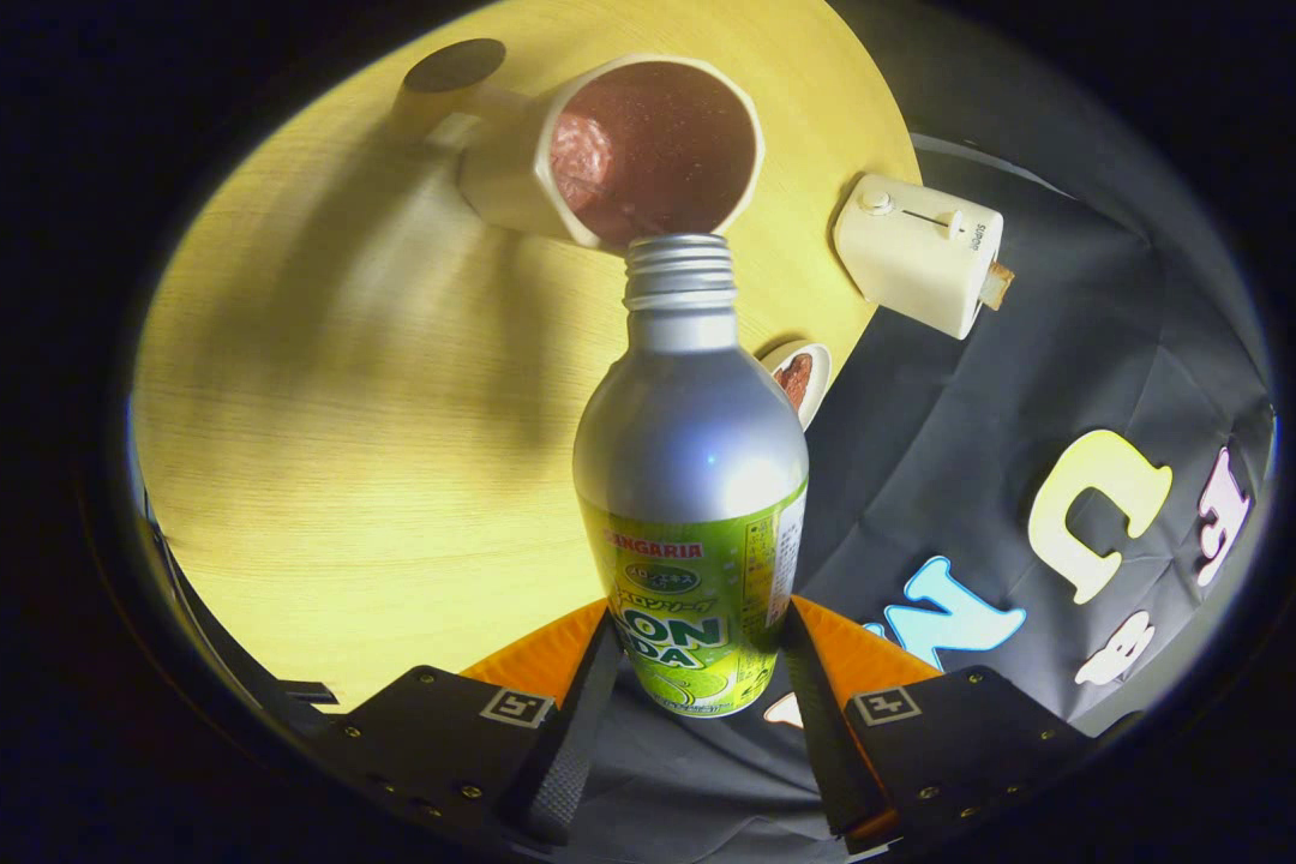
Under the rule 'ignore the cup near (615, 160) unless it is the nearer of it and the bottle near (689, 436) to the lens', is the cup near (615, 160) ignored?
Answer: yes
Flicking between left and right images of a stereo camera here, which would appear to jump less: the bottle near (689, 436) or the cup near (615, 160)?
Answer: the cup
